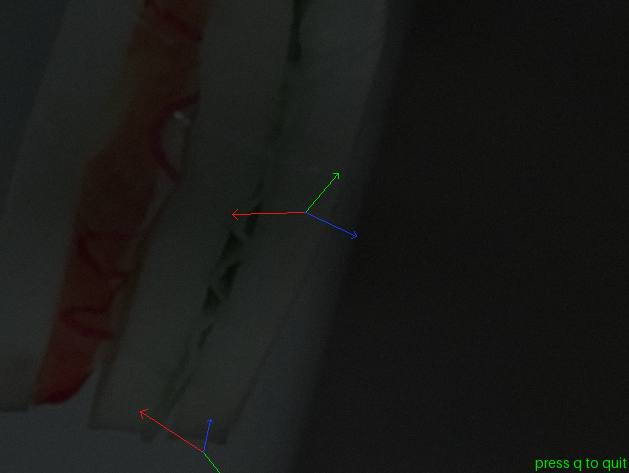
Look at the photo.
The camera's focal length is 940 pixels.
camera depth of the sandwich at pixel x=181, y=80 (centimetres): 12.9
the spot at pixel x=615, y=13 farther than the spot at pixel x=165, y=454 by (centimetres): 5.7
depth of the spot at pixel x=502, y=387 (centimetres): 27.6
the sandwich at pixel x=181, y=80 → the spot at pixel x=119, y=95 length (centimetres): 1.0
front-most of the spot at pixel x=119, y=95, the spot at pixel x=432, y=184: spot at pixel x=119, y=95
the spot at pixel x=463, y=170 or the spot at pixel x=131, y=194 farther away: spot at pixel x=463, y=170
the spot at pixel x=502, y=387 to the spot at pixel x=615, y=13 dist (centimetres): 12.4
